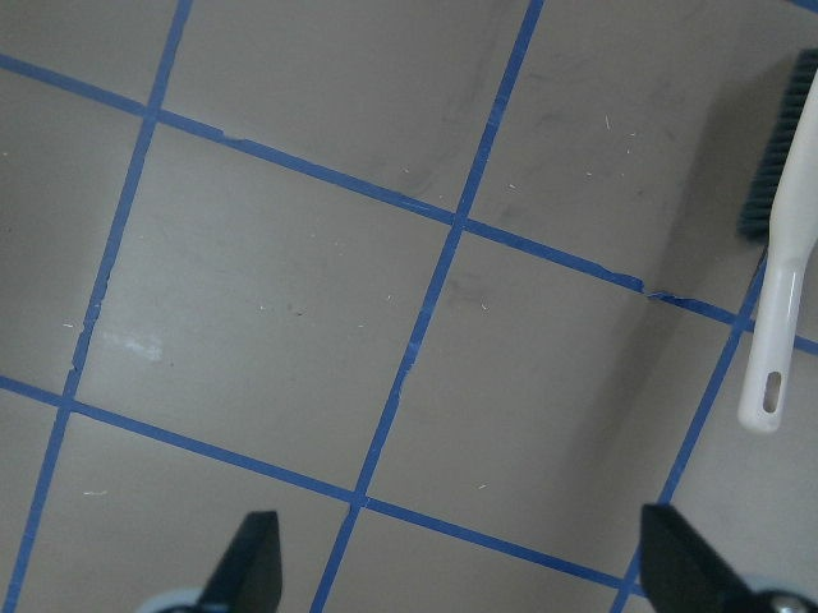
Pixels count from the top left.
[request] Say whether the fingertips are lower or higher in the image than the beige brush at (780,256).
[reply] lower
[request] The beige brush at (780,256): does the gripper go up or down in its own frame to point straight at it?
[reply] up
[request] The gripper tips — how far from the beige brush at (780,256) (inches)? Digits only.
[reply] 13.9
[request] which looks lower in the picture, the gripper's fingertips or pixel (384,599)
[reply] pixel (384,599)
